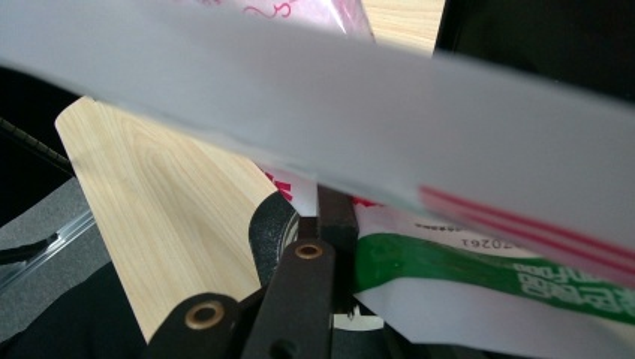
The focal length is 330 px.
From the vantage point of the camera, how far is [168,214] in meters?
0.259

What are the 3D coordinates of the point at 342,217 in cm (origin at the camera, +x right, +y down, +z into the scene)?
(0.6, 0.9, 7.8)

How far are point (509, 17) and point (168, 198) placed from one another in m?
0.261

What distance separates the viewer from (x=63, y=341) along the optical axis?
34.8cm

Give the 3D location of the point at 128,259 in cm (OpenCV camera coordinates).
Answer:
(-14.3, 6.1, 24.4)

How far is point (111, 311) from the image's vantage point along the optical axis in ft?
1.185

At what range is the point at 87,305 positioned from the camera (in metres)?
0.374

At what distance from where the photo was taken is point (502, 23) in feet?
0.281

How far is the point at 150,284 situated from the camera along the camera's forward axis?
0.226m

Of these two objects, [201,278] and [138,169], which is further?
[138,169]

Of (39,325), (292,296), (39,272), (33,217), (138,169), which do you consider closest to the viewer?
(292,296)

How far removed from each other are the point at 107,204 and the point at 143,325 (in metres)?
0.129

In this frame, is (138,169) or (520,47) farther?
(138,169)

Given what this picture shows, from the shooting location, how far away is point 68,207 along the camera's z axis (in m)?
1.310

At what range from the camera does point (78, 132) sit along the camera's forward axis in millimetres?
371

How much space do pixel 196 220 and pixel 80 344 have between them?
9.34 inches

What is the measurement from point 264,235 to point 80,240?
1382 mm
